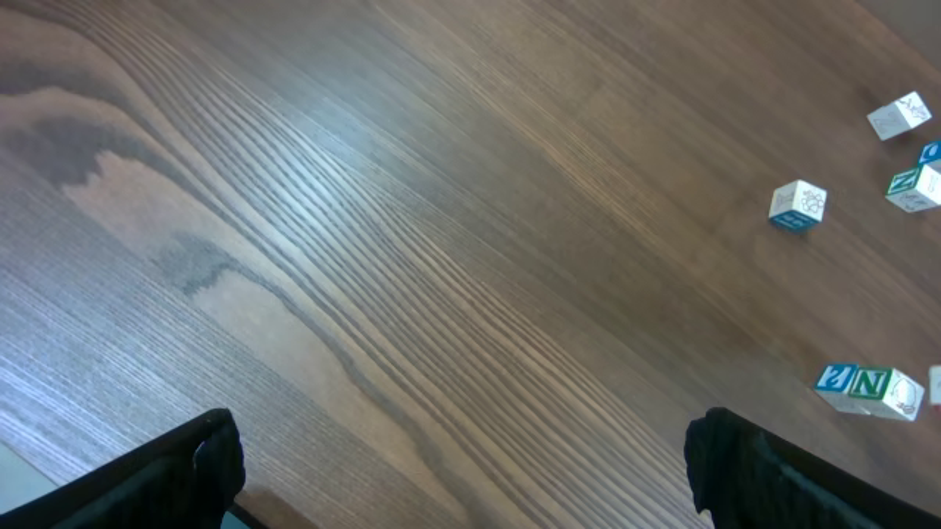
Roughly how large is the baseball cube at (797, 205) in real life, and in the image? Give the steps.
True size ≈ 4.4 cm
Opposite edges: (790, 230), (805, 183)
Apparent size = √((805 - 790)² + (230 - 183)²) = 49 px
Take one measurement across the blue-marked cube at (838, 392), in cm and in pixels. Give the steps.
True size ≈ 4.0 cm
Opposite edges: (834, 363), (841, 410)
Apparent size = √((841 - 834)² + (410 - 363)²) = 48 px
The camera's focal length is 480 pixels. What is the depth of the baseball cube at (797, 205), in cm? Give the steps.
Distance = focal length · true size / apparent size = 480 · 4.4 / 49 = 43.1 cm
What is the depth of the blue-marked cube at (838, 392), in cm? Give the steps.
Distance = focal length · true size / apparent size = 480 · 4.0 / 48 = 40.0 cm
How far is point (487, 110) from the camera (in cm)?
41.5
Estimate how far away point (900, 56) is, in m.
0.505
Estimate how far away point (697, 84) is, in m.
0.457
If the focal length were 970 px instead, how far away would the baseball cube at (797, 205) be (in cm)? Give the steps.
Distance = focal length · true size / apparent size = 970 · 4.4 / 49 = 87.1 cm
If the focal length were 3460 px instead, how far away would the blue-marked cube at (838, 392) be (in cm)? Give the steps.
Distance = focal length · true size / apparent size = 3460 · 4.0 / 48 = 288.3 cm
